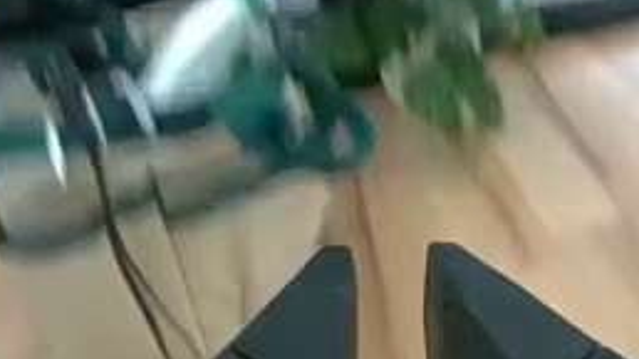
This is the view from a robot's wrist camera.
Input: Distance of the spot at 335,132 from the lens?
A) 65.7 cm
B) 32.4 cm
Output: B)
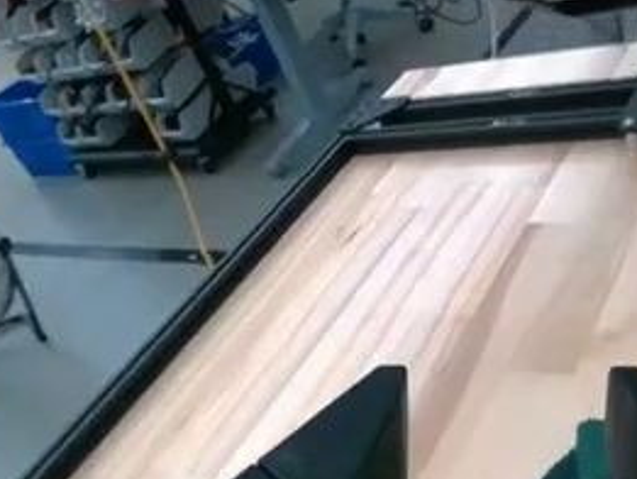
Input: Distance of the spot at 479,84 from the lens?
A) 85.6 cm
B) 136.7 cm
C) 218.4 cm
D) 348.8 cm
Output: A)
